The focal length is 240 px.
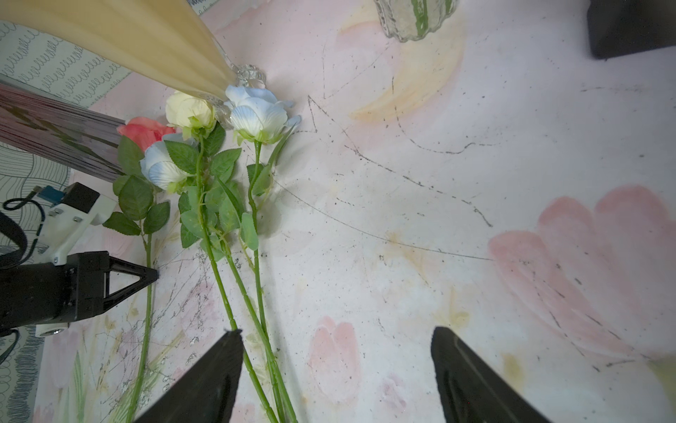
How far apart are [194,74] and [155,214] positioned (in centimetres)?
22.1

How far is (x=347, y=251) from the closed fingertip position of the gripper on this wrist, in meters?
0.141

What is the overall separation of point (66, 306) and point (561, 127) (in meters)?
0.493

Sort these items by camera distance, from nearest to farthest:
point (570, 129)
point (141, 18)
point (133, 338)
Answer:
1. point (570, 129)
2. point (141, 18)
3. point (133, 338)

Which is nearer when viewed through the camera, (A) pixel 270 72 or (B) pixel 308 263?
(B) pixel 308 263

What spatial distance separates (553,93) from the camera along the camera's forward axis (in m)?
0.185

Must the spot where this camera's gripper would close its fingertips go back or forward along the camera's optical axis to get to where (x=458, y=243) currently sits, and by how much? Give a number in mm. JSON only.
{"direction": "forward", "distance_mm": 100}

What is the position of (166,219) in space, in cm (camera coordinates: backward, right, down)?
(-37.3, -26.6, 1.9)

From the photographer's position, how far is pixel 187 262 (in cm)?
33.6

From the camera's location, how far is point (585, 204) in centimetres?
16.6

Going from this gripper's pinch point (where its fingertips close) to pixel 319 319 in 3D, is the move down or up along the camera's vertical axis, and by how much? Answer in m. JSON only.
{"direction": "down", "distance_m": 0.054}

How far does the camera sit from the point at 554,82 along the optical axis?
0.611 ft

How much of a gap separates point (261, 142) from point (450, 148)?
206mm

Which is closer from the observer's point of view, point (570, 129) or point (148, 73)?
point (570, 129)

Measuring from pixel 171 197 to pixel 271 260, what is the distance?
228 millimetres

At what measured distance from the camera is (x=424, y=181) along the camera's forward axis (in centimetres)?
21.6

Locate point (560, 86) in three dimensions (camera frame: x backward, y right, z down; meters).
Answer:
(-0.184, 0.176, -0.087)

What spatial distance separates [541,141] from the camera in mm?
183

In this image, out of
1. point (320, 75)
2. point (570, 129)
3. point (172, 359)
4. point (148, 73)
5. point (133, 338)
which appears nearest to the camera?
point (570, 129)

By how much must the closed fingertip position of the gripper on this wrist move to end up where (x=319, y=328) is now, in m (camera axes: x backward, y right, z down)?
(-0.139, -0.016, 0.061)

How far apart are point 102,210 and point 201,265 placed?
13.4cm

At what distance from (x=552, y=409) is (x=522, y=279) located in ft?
0.252

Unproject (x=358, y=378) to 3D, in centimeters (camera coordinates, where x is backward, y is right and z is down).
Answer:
(-21.0, 2.1, 14.2)

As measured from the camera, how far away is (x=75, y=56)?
0.514 meters

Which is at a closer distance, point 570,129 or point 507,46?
point 570,129

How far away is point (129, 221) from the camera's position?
0.351 meters

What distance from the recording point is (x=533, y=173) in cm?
18.2
